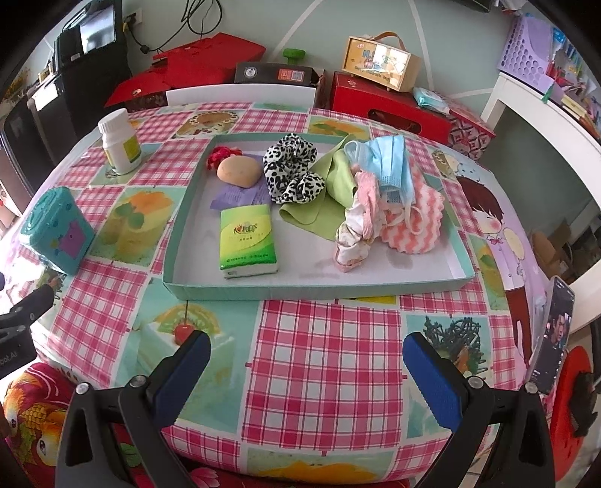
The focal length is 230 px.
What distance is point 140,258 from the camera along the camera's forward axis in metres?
0.200

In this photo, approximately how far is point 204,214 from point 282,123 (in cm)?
24.8

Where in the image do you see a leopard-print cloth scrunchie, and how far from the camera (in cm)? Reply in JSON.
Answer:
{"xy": [293, 169], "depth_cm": 24.1}

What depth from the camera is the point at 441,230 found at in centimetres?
24.5

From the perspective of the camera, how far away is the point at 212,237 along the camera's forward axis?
8.51 inches

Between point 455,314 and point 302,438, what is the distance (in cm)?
18.9

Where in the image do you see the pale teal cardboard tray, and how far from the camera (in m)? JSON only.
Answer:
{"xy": [316, 291], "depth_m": 0.180}

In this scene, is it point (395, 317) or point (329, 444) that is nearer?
point (329, 444)

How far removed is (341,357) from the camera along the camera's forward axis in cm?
17.2

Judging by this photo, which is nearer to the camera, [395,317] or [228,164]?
[395,317]

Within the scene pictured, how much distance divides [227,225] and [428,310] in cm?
20.7

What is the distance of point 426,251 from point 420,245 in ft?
0.055

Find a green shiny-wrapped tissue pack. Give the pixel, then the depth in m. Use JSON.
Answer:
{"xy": [248, 238], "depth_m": 0.189}

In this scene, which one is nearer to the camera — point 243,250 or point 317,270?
point 243,250

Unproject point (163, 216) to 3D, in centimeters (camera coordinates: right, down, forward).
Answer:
(-16.3, -5.6, 22.8)

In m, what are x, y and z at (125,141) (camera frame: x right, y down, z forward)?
(-0.266, -0.184, 0.228)

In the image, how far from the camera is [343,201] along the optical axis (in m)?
0.223

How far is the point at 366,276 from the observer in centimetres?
21.2

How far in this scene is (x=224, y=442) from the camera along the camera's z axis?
125 mm

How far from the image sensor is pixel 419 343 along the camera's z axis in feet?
0.293

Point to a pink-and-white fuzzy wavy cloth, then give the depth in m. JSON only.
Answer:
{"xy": [421, 222], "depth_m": 0.213}
